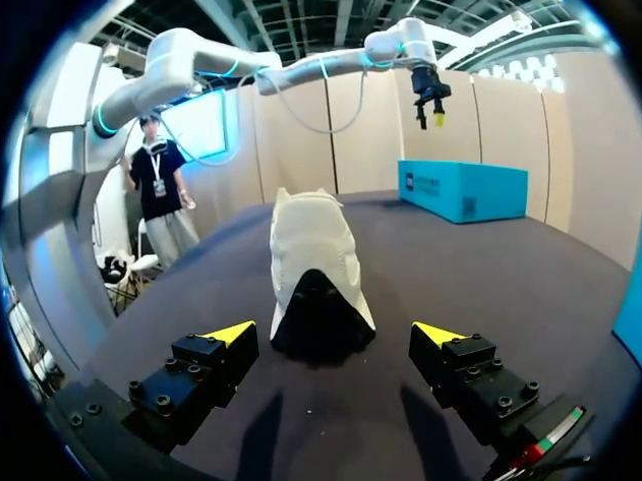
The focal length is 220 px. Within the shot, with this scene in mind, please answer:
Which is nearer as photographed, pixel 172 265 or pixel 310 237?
pixel 310 237

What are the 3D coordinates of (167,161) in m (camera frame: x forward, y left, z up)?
(1.186, 1.123, 0.582)

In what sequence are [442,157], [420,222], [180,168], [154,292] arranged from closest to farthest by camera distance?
[154,292] → [420,222] → [180,168] → [442,157]

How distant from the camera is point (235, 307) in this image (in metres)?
0.23

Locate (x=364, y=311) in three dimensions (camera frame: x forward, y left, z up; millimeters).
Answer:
(172, -37, -60)

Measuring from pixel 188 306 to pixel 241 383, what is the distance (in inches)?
6.22

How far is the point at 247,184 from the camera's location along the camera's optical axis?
1957 mm

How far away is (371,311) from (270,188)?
6.173 ft

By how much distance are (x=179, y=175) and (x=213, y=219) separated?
0.70 meters

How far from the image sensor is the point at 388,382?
12.3 cm

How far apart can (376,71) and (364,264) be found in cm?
67.6

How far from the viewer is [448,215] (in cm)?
44.2

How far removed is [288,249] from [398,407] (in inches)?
5.15

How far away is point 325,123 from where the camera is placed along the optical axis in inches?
59.58

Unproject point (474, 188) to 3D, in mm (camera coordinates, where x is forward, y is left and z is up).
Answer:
(384, -344, 122)

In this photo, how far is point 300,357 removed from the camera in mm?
159

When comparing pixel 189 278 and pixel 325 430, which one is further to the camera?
pixel 189 278

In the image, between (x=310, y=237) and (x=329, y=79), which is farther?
(x=329, y=79)

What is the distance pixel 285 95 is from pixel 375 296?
1.89 m

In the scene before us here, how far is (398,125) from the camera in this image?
1.72 m

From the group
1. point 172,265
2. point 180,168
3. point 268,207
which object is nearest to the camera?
point 172,265

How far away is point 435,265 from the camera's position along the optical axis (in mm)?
267

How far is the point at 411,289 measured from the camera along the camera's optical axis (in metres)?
0.23
